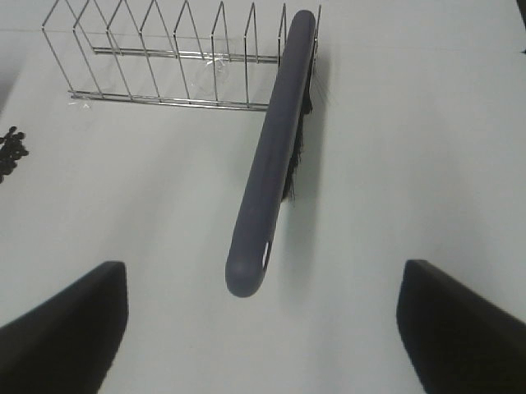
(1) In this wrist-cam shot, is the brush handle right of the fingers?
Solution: Yes.
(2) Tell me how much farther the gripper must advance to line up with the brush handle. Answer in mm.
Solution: 212
